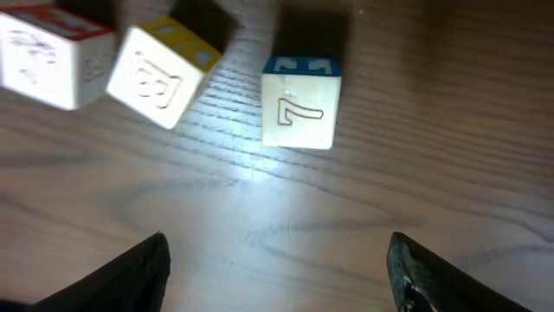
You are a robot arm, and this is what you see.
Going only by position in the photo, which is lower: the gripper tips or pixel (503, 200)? the gripper tips
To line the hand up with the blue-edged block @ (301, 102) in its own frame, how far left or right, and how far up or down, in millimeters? right 10 millimeters and up 45 millimeters
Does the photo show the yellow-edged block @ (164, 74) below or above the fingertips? above
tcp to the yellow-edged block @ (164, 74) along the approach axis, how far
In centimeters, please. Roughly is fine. about 3 centimeters
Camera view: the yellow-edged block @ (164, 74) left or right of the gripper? left
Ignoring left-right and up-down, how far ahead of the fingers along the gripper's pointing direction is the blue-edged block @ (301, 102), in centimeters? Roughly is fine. about 3 centimeters
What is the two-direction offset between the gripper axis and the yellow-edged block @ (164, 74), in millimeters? left 41 millimeters and up 55 millimeters
